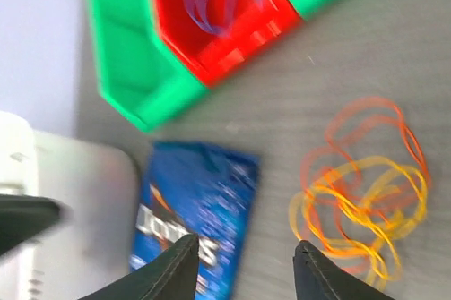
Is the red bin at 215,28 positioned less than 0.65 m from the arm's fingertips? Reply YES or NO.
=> YES
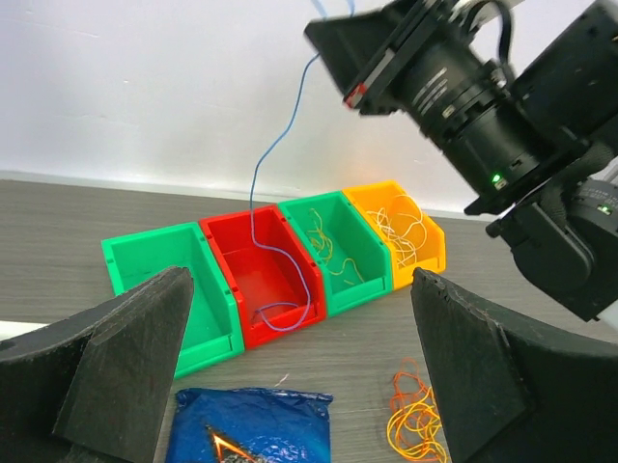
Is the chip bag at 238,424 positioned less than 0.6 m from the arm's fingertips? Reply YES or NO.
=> YES
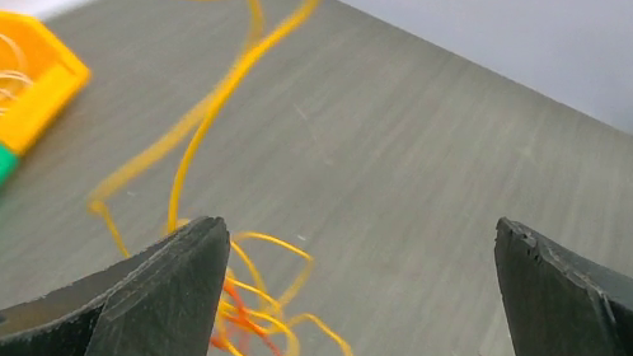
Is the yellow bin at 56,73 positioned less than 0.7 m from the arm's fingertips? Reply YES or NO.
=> YES
